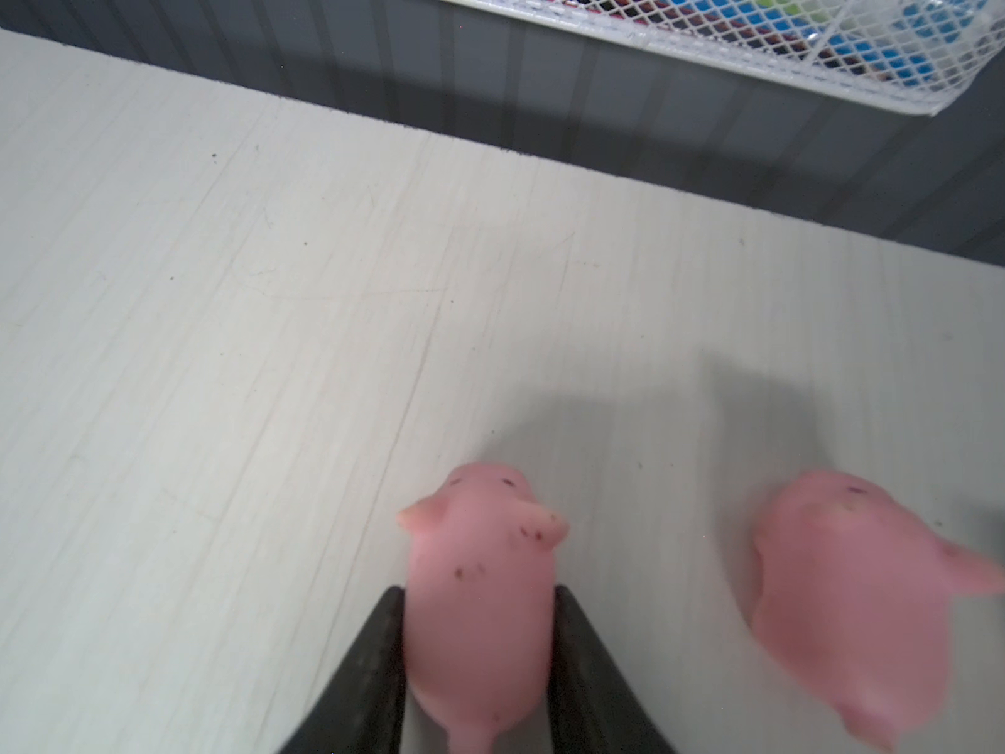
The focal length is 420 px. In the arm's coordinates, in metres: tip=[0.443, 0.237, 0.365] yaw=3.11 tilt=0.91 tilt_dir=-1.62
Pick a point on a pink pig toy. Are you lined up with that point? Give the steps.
Pink pig toy: pixel (485, 535)
Where the gripper would land, going straight down: (474, 609)
Gap right in the picture ≈ 0.002 m
Gap up in the picture ≈ 0.013 m
Picture right, in the arm's axes = (cos(yaw), sin(yaw)) = (cos(3.11), sin(3.11)) = (-1.000, 0.032)
Picture up, in the arm's axes = (-sin(yaw), cos(yaw)) = (-0.032, -1.000)
Move = gap right * picture right + gap up * picture up = 0.002 * (-1.000, 0.032) + 0.013 * (-0.032, -1.000) = (-0.002, -0.013) m
New position = tip + move = (0.443, 0.237) + (-0.002, -0.013) = (0.441, 0.224) m
Length of the move = sqrt((-0.002)^2 + (-0.013)^2) = 0.013 m
Lined up (within 0.02 m)? 0.013 < 0.02, so yes
